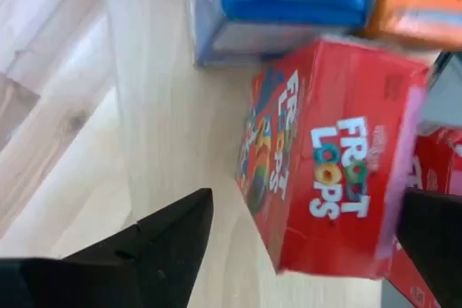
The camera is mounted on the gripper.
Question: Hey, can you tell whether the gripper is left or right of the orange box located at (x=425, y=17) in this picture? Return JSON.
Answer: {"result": "left"}

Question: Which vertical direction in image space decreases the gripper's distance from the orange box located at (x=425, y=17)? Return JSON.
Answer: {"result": "up"}

